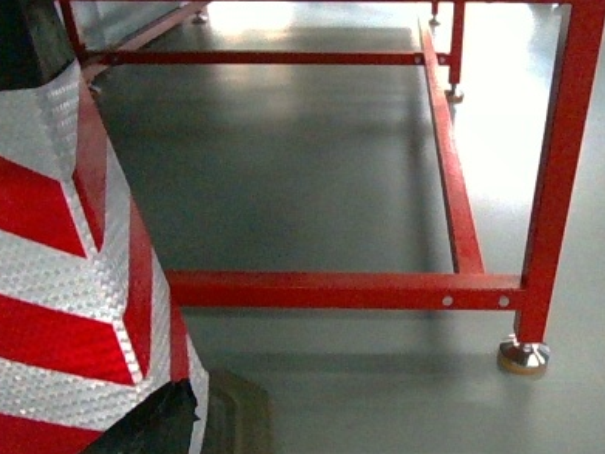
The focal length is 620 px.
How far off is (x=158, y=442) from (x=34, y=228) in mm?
478

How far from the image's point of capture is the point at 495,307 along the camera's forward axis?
0.854 m

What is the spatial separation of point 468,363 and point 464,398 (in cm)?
7.7

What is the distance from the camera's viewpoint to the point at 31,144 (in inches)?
19.71

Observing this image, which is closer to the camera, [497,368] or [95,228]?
[95,228]

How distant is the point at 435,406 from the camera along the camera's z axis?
33.18 inches

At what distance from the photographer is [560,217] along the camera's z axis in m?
0.772

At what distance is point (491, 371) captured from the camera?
89.1 centimetres

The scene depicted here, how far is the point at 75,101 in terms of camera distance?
54.7 centimetres

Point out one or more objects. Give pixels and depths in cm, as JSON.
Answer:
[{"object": "cone", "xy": [34, 262], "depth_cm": 53.4}]

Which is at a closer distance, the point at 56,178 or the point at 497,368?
the point at 56,178

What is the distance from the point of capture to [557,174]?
2.430ft

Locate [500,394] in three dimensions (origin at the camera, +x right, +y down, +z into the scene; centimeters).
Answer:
(28.2, 23.9, 85.0)

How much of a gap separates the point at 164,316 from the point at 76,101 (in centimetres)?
24.8

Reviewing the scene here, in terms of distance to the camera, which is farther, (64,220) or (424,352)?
(424,352)

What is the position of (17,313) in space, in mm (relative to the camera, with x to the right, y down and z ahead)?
(-235, 73, 549)

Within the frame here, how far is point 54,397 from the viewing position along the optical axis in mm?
580

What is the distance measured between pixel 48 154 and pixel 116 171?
0.367 ft
